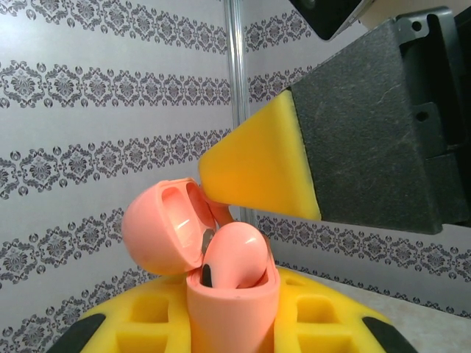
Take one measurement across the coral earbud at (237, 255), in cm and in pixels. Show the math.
Actual size ≈ 1.4 cm
Edges: (206, 252), (267, 259)
Size in pixels = √((267 − 206)² + (259 − 252)²) = 61 px
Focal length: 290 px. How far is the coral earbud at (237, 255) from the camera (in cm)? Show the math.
Depth = focal length × actual size / size in pixels = 290 × 1.4 / 61 = 6.7 cm
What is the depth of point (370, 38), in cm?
7.3
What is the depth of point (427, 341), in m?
0.483
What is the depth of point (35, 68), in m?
0.455
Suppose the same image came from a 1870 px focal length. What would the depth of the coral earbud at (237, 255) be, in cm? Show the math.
Depth = focal length × actual size / size in pixels = 1870 × 1.4 / 61 = 42.9 cm
